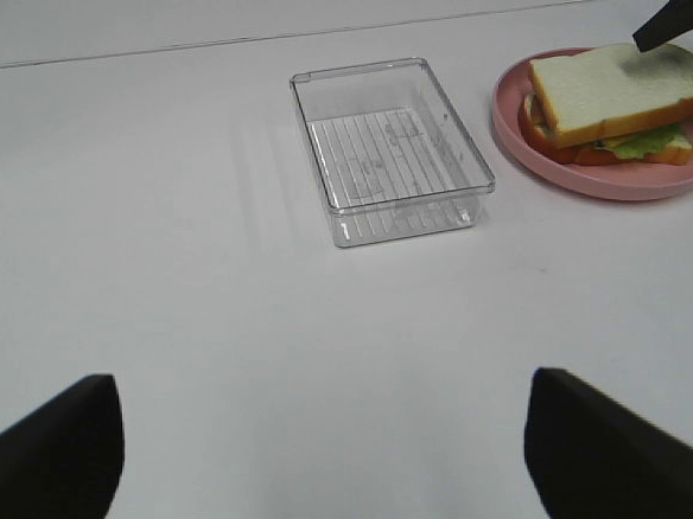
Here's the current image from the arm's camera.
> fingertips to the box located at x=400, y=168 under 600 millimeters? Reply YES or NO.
YES.
